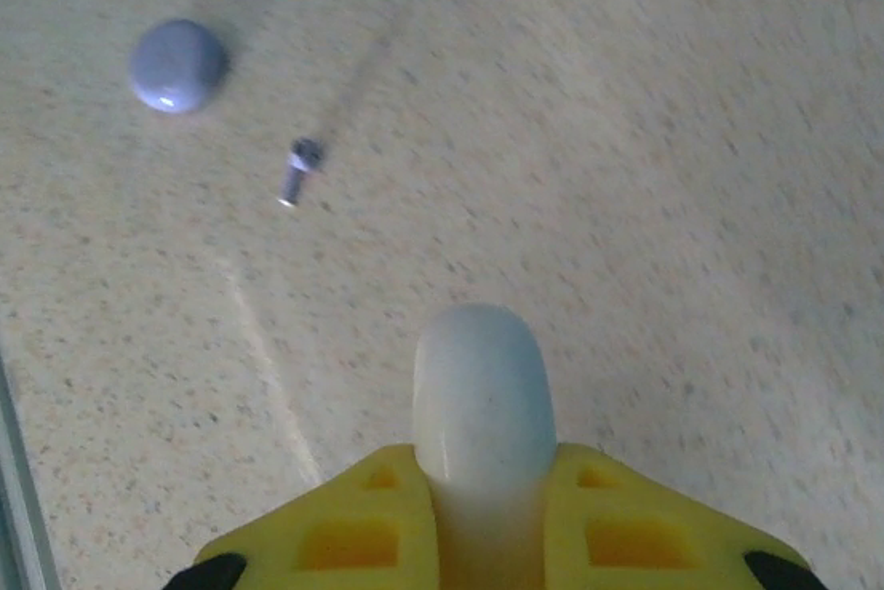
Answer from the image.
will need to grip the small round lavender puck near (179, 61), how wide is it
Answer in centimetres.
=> 4.6
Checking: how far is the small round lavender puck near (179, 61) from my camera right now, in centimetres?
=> 31.4
